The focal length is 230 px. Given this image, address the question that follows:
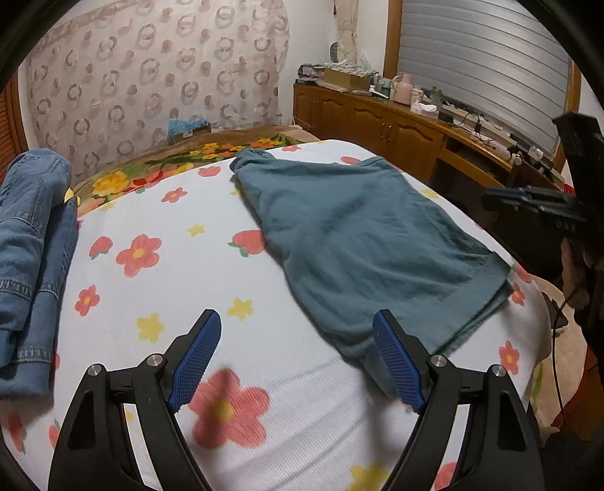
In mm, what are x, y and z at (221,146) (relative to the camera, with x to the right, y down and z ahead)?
(-374, -547, 1038)

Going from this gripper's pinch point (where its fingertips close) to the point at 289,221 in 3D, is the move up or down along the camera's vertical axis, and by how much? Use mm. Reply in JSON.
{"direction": "up", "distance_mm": 64}

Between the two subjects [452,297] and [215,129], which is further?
[215,129]

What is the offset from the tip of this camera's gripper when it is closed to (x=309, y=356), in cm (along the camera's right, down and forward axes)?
(0.8, 2.9, 0.8)

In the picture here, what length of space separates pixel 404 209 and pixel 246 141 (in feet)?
3.546

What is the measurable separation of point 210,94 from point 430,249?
193.4 cm

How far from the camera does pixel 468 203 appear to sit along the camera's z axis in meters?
1.175

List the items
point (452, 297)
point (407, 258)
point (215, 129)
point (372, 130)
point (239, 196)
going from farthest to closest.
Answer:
point (215, 129) > point (372, 130) > point (239, 196) > point (407, 258) > point (452, 297)

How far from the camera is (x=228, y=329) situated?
148mm

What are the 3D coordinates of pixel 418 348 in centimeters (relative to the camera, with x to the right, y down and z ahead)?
(4.8, 3.7, 7.8)

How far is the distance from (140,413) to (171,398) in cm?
1.3

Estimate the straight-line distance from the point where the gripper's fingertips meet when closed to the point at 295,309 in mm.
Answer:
32

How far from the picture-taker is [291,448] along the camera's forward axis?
0.097 meters

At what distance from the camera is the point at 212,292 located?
167 mm

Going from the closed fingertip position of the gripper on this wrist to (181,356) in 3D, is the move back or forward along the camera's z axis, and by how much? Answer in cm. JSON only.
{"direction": "back", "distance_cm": 5.7}

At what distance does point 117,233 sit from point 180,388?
227 mm

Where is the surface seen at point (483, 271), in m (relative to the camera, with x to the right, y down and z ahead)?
(0.183, 0.015, 0.175)

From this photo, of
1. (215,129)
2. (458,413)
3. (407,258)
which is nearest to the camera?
(458,413)

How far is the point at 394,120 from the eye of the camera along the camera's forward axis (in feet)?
3.701

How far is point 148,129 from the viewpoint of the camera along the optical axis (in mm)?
1337

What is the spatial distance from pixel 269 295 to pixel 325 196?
0.119 meters

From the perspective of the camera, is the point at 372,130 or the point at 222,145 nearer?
the point at 222,145

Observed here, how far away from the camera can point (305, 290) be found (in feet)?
0.542

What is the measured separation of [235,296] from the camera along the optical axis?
16.7cm

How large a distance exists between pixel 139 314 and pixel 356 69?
6.490 feet

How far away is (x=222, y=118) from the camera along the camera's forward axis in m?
1.605

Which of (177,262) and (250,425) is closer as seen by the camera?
(250,425)
